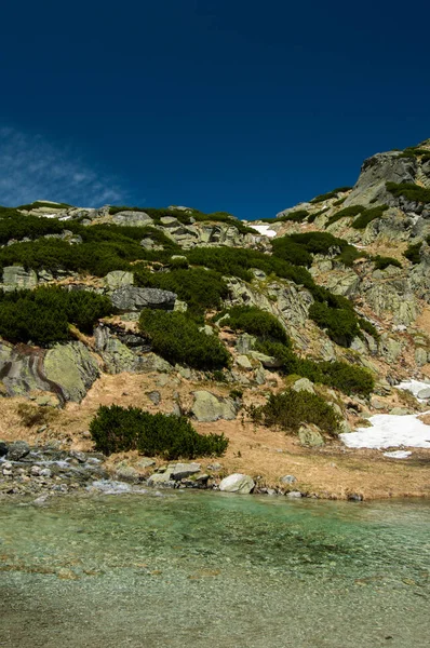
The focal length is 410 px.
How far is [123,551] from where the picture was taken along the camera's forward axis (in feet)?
22.3

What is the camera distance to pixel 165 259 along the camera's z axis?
31.6 meters

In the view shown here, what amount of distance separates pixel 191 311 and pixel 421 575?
20491mm

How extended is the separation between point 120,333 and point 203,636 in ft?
57.9

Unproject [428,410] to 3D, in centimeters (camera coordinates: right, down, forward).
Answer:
(1163, 474, 2259)

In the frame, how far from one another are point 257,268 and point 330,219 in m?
27.9

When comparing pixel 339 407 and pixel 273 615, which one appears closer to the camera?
pixel 273 615

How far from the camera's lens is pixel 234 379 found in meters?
21.5

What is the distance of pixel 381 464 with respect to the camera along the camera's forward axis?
14336 mm

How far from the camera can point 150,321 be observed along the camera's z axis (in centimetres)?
2186

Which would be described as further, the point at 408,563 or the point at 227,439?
the point at 227,439

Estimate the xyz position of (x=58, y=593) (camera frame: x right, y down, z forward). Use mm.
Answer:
(-1981, 3420, 5258)

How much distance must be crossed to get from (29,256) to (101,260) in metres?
4.37

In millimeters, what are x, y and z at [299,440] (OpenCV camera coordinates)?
(3498, 4791, 17094)

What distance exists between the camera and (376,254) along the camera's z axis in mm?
44719

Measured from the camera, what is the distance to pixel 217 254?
114ft

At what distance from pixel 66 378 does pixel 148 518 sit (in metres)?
10.3

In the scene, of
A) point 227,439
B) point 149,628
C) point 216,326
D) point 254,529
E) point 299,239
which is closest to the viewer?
point 149,628

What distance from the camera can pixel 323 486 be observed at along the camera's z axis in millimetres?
11945

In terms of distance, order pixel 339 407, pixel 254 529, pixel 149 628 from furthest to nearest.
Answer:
pixel 339 407 → pixel 254 529 → pixel 149 628

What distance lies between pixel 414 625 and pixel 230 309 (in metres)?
22.3

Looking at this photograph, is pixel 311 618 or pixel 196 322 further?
pixel 196 322

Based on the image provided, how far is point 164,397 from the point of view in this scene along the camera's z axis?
1817 centimetres
